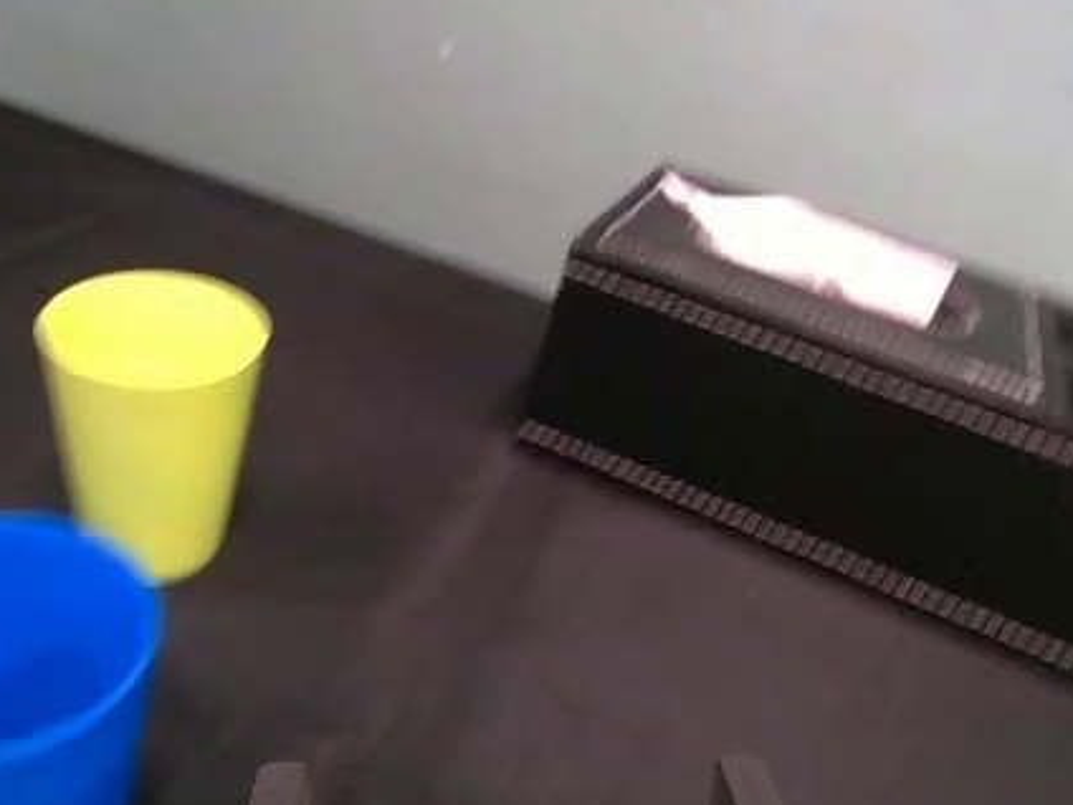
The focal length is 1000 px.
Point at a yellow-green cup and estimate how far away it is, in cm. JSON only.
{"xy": [153, 353], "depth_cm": 32.1}
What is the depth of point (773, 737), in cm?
31.7
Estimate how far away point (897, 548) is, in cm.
36.7
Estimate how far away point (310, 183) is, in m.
0.878
